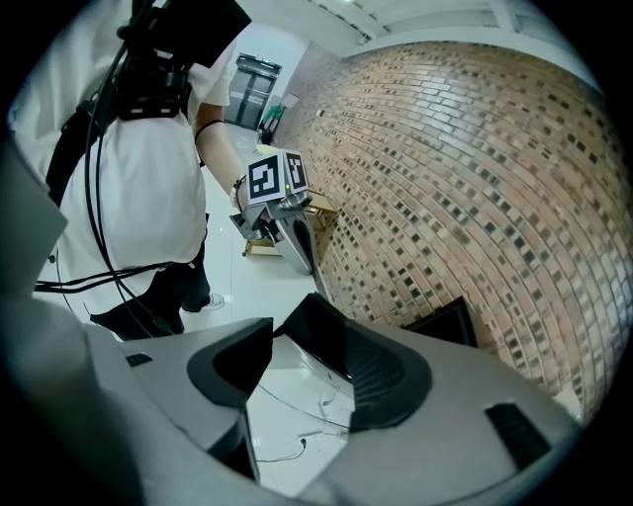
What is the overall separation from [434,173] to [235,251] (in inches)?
63.87

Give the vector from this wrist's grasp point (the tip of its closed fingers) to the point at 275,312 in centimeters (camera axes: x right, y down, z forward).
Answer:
(-29.1, 47.8, 99.1)

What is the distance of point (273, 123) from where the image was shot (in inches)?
162.72

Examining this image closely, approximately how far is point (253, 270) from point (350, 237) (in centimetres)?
88.8

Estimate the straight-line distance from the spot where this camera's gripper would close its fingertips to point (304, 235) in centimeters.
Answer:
17.4

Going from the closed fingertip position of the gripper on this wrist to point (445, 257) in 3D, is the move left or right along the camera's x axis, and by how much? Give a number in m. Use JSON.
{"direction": "right", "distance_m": 0.656}

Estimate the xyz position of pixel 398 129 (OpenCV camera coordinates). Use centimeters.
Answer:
(59.9, -81.8, 80.8)

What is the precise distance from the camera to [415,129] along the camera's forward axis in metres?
0.698

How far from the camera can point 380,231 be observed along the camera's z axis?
37.04 inches

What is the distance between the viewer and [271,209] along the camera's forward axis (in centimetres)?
19.8

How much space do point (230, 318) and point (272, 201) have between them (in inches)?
41.38

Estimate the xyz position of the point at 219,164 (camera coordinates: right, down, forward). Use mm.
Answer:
(-200, -173, 263)

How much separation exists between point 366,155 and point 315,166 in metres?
0.855

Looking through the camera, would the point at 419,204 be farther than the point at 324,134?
No

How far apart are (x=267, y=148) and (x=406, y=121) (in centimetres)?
163.3

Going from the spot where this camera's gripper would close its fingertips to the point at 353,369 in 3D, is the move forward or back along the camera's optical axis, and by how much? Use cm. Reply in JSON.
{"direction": "back", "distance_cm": 2.2}

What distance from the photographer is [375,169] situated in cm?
99.2

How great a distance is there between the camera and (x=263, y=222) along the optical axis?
0.229 meters

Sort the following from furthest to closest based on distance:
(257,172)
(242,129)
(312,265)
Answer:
1. (242,129)
2. (312,265)
3. (257,172)

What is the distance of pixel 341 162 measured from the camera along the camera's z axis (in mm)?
1325

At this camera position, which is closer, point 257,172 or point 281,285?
point 257,172

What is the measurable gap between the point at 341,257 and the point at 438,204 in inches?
31.73

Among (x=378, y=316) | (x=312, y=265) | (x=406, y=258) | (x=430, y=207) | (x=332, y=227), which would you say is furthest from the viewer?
(x=332, y=227)

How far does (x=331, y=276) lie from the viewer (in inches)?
52.43

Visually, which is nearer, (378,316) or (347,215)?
(378,316)

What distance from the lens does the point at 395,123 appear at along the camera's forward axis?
82.2 centimetres

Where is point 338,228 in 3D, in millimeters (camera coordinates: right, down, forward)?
(227, -151, 1306)
